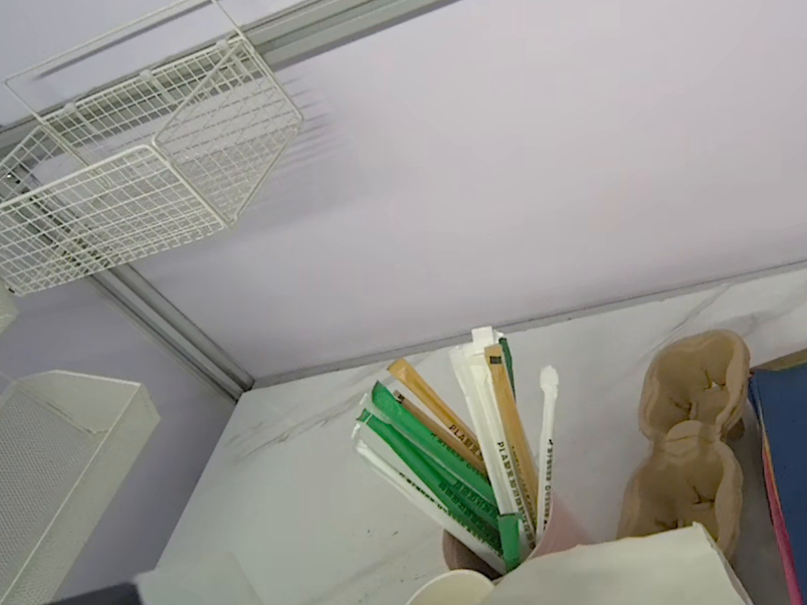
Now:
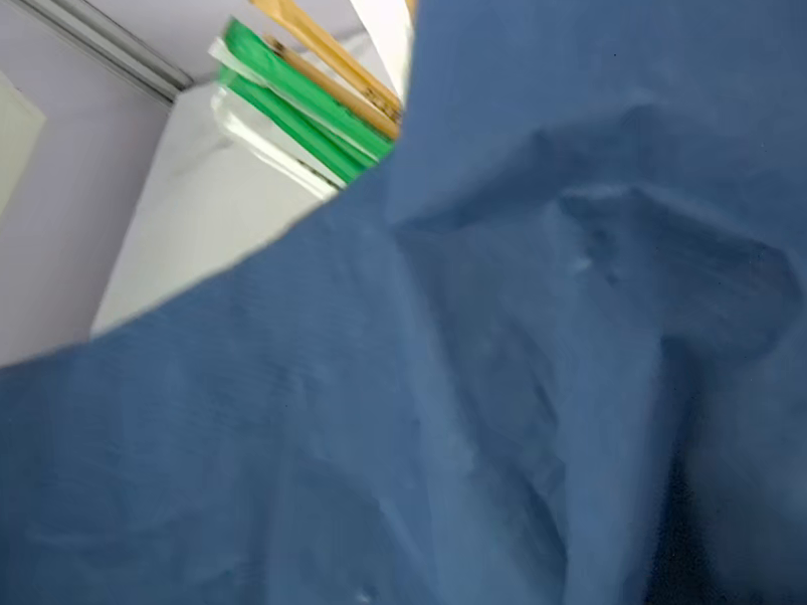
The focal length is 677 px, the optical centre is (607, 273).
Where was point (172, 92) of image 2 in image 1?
[237, 392]
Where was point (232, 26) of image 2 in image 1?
[375, 386]
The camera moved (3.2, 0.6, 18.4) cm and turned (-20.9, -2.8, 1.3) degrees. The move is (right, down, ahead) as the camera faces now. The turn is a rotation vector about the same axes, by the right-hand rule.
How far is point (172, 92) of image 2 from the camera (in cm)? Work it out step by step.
Match in image 1: (237, 392)
Lens distortion: small, but non-square pixels can throw off triangulation
Depth: about 79.6 cm
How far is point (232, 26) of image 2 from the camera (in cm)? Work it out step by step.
Match in image 1: (375, 386)
Lens distortion: small, but non-square pixels can throw off triangulation
Depth: about 32.3 cm
